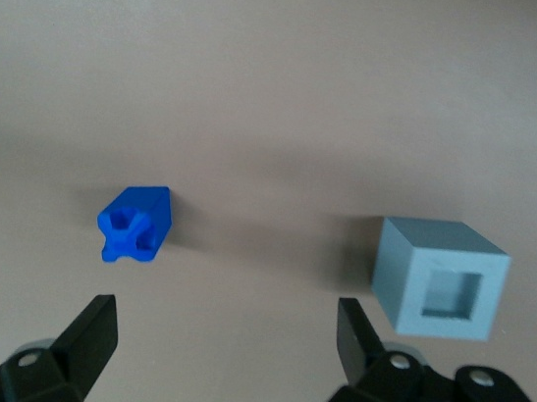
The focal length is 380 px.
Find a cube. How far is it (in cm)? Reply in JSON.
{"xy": [440, 275], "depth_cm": 35.3}
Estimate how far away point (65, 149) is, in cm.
38.7
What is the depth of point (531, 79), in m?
0.38
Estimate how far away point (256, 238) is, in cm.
41.5
